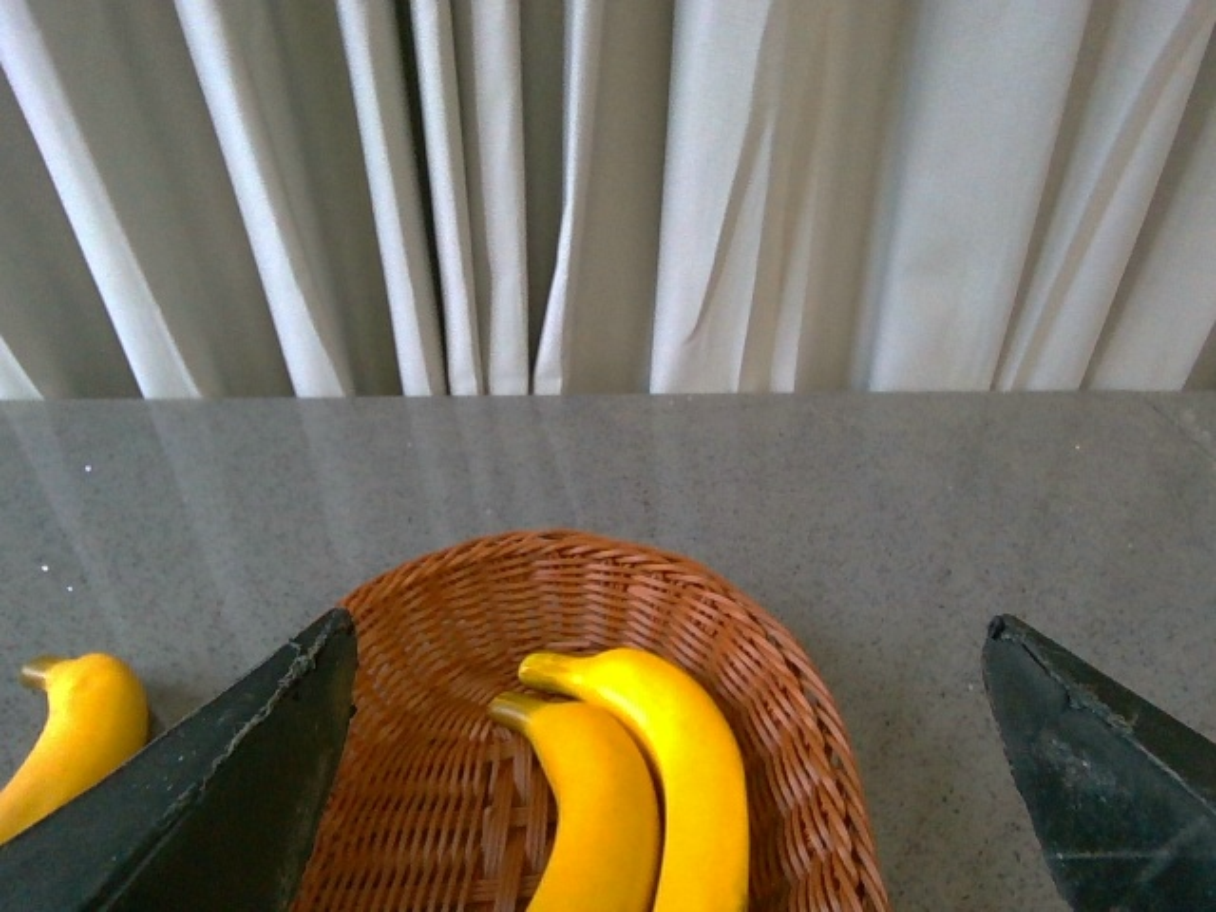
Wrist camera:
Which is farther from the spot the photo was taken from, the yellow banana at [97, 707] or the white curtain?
the white curtain
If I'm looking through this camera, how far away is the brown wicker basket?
approx. 31.6 centimeters
